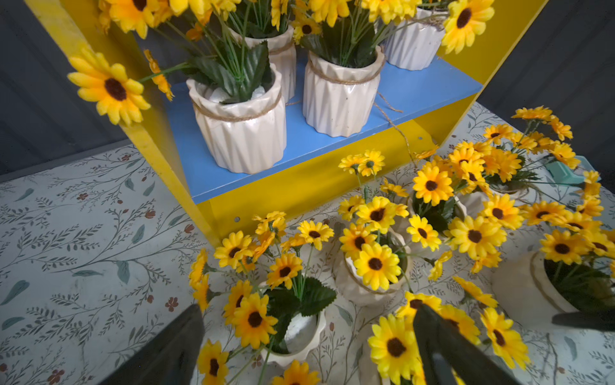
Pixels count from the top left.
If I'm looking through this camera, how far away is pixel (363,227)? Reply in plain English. Measured from the camera, pixel (363,227) is 0.218 m away.
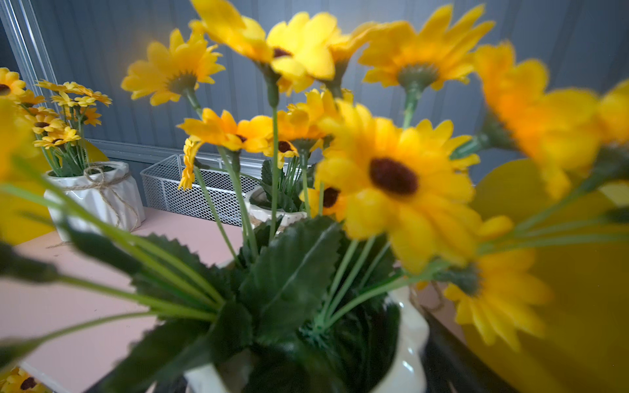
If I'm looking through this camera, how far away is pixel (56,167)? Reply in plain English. Measured from the camera, pixel (56,167) is 0.268 m away.
